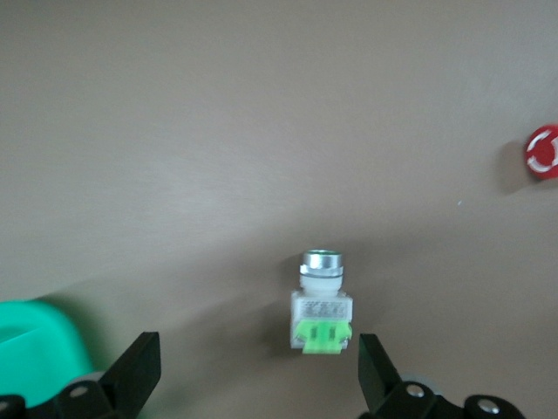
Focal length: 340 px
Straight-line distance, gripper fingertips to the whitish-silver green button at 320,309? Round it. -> About 5 cm
